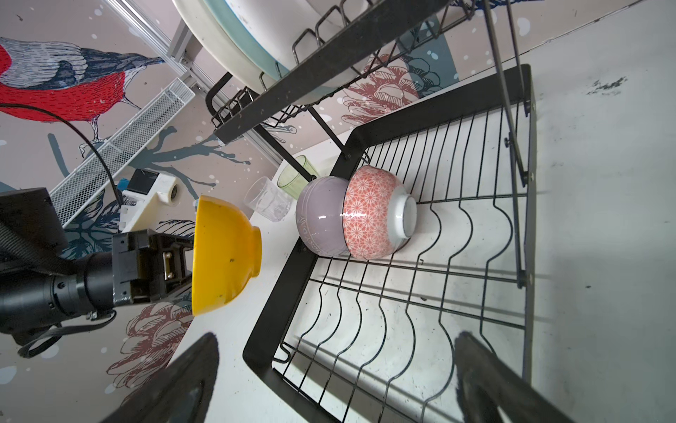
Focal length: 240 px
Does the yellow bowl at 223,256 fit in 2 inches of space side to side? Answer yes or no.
no
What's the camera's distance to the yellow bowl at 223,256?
~8.2 inches
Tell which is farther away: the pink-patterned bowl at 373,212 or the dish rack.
the dish rack
